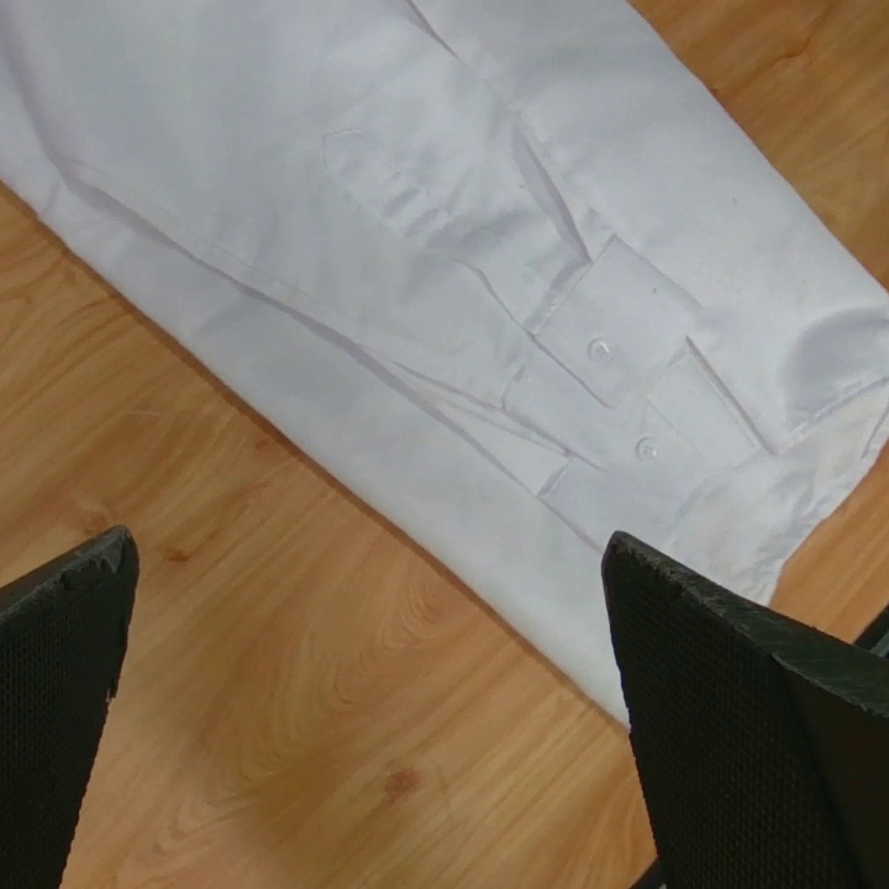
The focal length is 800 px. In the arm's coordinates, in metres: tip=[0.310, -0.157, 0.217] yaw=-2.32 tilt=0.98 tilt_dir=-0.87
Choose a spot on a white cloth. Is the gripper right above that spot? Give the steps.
White cloth: at (429, 201)
Going straight down, the gripper lands at: (287, 537)
Error right in the picture ≈ 0.062 m
Error up in the picture ≈ 0.156 m
Picture right, in the arm's axes = (cos(yaw), sin(yaw)) = (cos(-2.32), sin(-2.32)) = (-0.681, -0.732)
Picture up, in the arm's axes = (-sin(yaw), cos(yaw)) = (0.732, -0.681)
Move = error right · picture right + error up · picture up = 0.062 · (-0.681, -0.732) + 0.156 · (0.732, -0.681) = (0.072, -0.152) m
Target = tip + move = (0.310, -0.157) + (0.072, -0.152) = (0.382, -0.309) m
Length of the move = √(0.072² + (-0.152)²) = 0.168 m
Lined up (within 0.02 m)? 0.168 ≥ 0.02, so no
